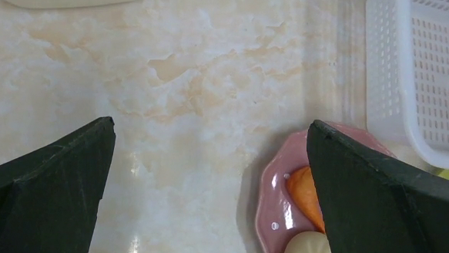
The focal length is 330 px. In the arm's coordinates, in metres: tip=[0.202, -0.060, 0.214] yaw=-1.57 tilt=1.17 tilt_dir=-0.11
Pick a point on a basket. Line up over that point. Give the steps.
Basket: at (443, 108)
Going straight down, the gripper lands at: (157, 158)
Error right in the picture ≈ 0.381 m
Error up in the picture ≈ 0.074 m
Picture right, in the arm's axes = (cos(yaw), sin(yaw)) = (cos(-1.57), sin(-1.57)) = (0.001, -1.000)
Picture up, in the arm's axes = (-sin(yaw), cos(yaw)) = (1.000, 0.001)
Move = error right × picture right + error up × picture up = 0.381 × (0.001, -1.000) + 0.074 × (1.000, 0.001) = (0.074, -0.381) m
Target = tip + move = (0.202, -0.060) + (0.074, -0.381) = (0.276, -0.441) m
Length of the move = √(0.074² + (-0.381)²) = 0.388 m
Already lined up (within 0.02 m)? 0.388 ≥ 0.02, so no
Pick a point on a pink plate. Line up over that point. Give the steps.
Pink plate: at (282, 221)
Going straight down, the gripper lands at: (157, 158)
Error right in the picture ≈ 0.132 m
Error up in the picture ≈ -0.062 m
Picture right, in the arm's axes = (cos(yaw), sin(yaw)) = (cos(-1.57), sin(-1.57)) = (0.001, -1.000)
Picture up, in the arm's axes = (-sin(yaw), cos(yaw)) = (1.000, 0.001)
Move = error right × picture right + error up × picture up = 0.132 × (0.001, -1.000) + (-0.062) × (1.000, 0.001) = (-0.062, -0.132) m
Target = tip + move = (0.202, -0.060) + (-0.062, -0.132) = (0.140, -0.192) m
Length of the move = √((-0.062)² + (-0.132)²) = 0.146 m
Already lined up (within 0.02 m)? 0.146 ≥ 0.02, so no
